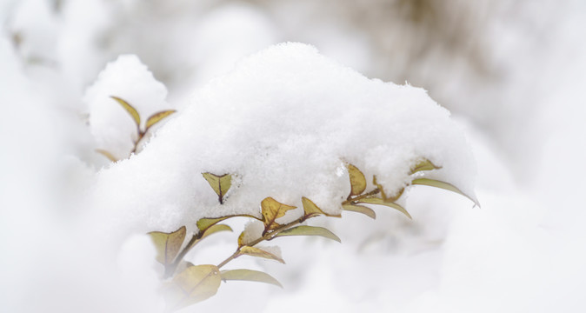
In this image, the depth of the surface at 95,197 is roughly 214 millimetres.
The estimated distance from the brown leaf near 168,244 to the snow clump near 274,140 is 56 millimetres.
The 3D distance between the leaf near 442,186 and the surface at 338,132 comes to 43 millimetres.
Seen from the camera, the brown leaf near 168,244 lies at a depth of 199 millimetres.
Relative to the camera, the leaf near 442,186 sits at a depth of 190 millimetres.
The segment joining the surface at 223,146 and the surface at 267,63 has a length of 41 millimetres.
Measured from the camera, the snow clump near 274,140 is 202 millimetres away.
